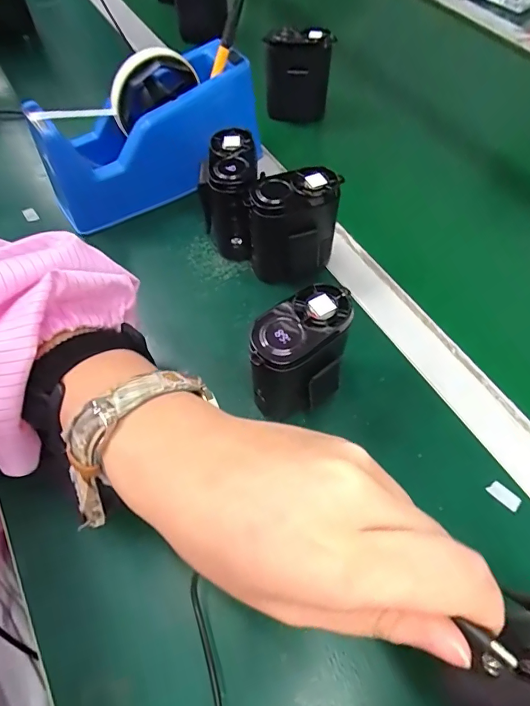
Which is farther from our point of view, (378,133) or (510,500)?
(378,133)

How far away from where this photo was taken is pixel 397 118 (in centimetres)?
65.5

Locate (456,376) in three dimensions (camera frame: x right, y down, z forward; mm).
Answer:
(144, 18, 332)

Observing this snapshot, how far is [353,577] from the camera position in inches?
4.63

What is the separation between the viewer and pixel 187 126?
402 mm

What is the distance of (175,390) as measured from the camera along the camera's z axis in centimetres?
19.7

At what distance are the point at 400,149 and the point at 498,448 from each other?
1.816ft

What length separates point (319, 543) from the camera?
0.405 ft

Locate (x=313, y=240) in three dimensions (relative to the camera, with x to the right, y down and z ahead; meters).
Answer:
(0.037, -0.088, 0.344)

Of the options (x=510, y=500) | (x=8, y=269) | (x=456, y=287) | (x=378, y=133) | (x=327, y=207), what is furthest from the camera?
(x=456, y=287)

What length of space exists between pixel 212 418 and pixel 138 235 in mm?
285

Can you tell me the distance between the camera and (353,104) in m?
0.571

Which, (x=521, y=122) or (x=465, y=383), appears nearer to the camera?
(x=465, y=383)

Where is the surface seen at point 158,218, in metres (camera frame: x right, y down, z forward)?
(-0.103, -0.131, 0.427)

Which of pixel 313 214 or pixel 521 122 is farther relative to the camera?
pixel 521 122

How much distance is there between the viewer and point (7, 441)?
0.703 ft

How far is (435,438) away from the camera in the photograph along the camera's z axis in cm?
32.4

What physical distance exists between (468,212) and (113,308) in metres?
0.787

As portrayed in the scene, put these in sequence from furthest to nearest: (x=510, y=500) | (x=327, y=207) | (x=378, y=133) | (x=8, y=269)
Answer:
(x=378, y=133) → (x=327, y=207) → (x=510, y=500) → (x=8, y=269)

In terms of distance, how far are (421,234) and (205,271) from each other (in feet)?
1.938

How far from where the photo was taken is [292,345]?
0.830ft

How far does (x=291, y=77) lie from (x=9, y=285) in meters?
0.407

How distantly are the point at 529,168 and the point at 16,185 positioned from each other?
83.3 centimetres
